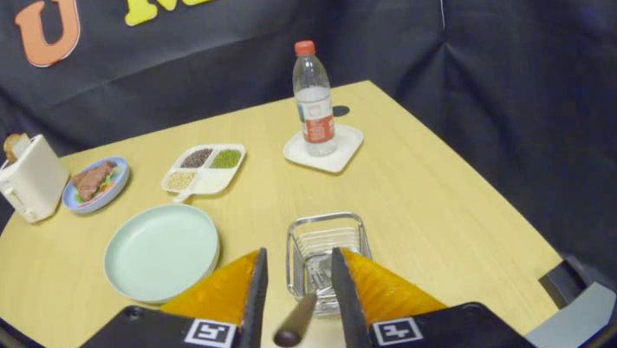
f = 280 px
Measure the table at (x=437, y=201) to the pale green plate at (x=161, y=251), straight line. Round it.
~0.43 m
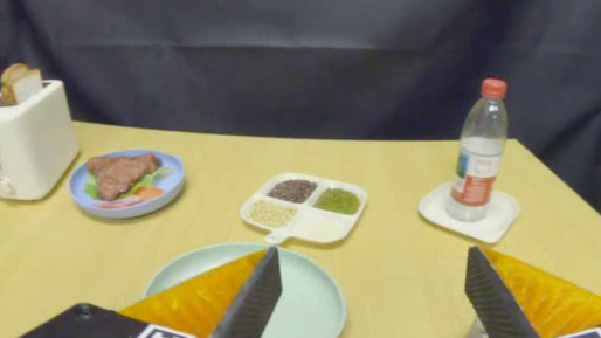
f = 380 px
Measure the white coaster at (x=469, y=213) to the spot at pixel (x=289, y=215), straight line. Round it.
~0.25 m
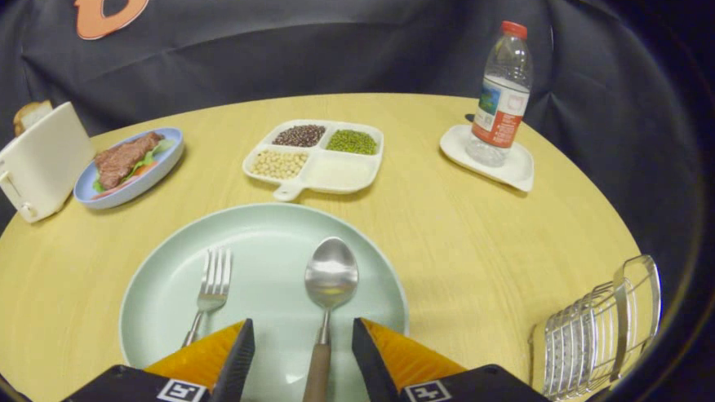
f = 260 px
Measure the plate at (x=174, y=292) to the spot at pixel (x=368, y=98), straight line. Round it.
~0.54 m
